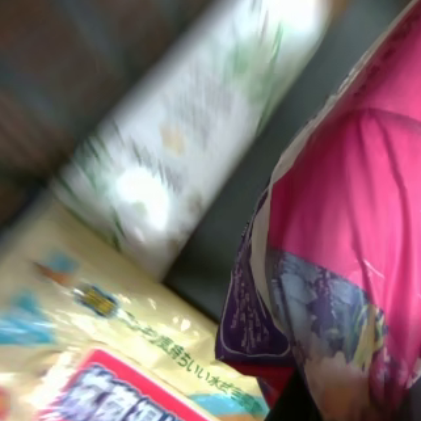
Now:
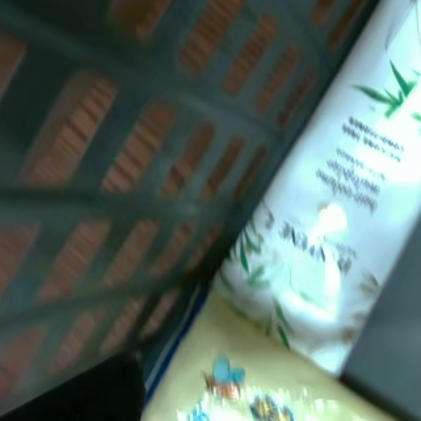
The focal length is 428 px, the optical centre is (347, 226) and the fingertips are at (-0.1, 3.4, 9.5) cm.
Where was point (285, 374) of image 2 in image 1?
[113, 271]
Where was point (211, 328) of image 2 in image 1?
[50, 228]
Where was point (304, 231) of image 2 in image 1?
[148, 153]
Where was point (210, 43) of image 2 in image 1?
out of view
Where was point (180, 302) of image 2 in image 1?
[12, 196]
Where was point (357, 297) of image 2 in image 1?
[185, 214]
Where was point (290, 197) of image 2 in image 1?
[137, 119]
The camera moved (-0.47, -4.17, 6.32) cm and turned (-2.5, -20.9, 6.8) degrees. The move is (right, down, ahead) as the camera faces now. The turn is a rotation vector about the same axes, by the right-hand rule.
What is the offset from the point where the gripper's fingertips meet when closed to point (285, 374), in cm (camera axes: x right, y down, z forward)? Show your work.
In image 1: (113, 271)
Lens distortion: small
Without the rotation = (113, 271) rotated by (2.5, 20.9, -6.8) degrees = (294, 264)
Parallax in y = 264 − 374 = -110 px
Pixels from centre = 264 − 226 = 38 px
Depth = (focal length × move down − pixels from centre × move ahead) ÷ parallax = (428 × (-4.17) − 38 × 6.32) ÷ (-110) = (-1784.76 − 240.16) ÷ (-110) = -2024.92 ÷ (-110) = 18.4 cm
Right of the camera = (x − centre x) × depth ÷ focal length = (285 − 347) × 18.4 ÷ 428 = -2.7 cm
Down from the camera = (y − centre y) × depth ÷ focal length = (374 − 226) × 18.4 ÷ 428 = 6.4 cm
From the fingertips = (right, down, depth) − fingertips = (-2.7, 6.4, 18.4) − (-0.1, 3.4, 9.5) = (-2.6, 3.0, 8.9) cm
Would closing now pinch that exact spot? no
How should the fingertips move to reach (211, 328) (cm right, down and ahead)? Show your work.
In image 1: (50, 228)
Lens distortion: small
Without the rotation = (50, 228) rotated by (2.5, 20.9, -6.8) degrees = (242, 232)
Parallax in y = 232 − 328 = -96 px
Pixels from centre = 232 − 226 = 6 px
Depth = (focal length × move down − pixels from centre × move ahead) ÷ parallax = (428 × (-4.17) − 6 × 6.32) ÷ (-96) = (-1784.76 − 37.92) ÷ (-96) = -1822.68 ÷ (-96) = 19.0 cm
Right of the camera = (x − centre x) × depth ÷ focal length = (211 − 347) × 19.0 ÷ 428 = -6.0 cm
Down from the camera = (y − centre y) × depth ÷ focal length = (328 − 226) × 19.0 ÷ 428 = 4.5 cm
From the fingertips = (right, down, depth) − fingertips = (-6.0, 4.5, 19.0) − (-0.1, 3.4, 9.5) = (-5.9, 1.1, 9.5) cm
Would closing now pinch that exact spot? no
